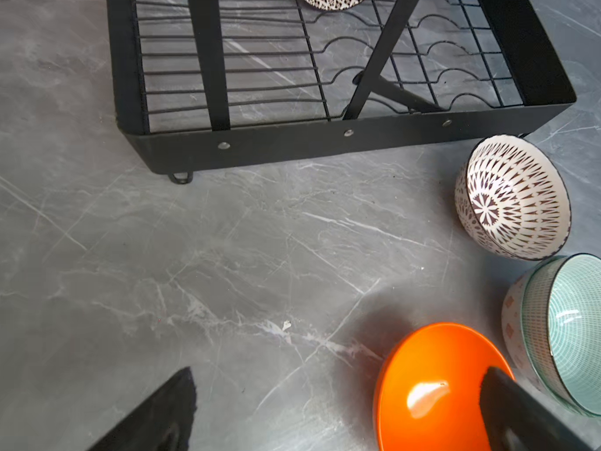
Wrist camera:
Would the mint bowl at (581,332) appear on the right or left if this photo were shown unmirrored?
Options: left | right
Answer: right
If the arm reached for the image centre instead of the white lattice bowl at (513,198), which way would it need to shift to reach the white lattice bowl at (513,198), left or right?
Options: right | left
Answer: right
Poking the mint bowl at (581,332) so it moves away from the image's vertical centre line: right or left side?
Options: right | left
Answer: left
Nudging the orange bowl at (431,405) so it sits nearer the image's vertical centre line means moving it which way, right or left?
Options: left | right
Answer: left
